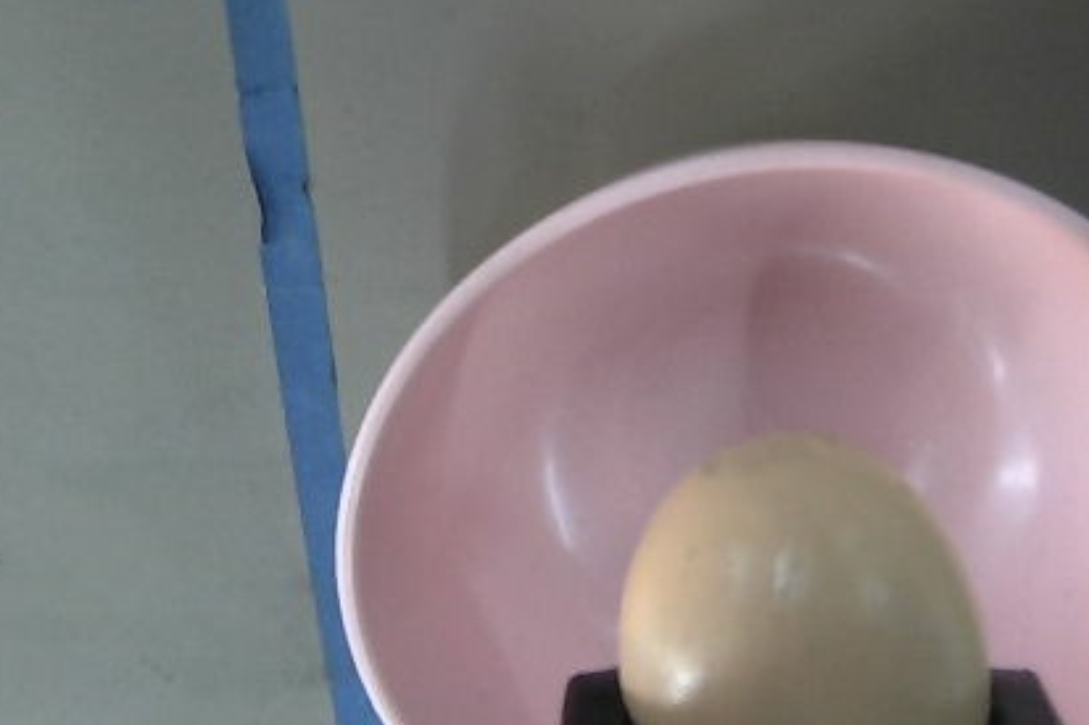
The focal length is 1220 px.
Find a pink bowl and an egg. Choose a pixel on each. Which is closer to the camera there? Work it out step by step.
Pink bowl: pixel (905, 304), depth ~ 21.2 cm
Egg: pixel (800, 652), depth ~ 13.5 cm
Comparison: 13.5 < 21.2
Answer: egg
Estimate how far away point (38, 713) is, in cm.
24.9
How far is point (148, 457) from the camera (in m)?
0.23
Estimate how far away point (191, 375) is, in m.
0.22
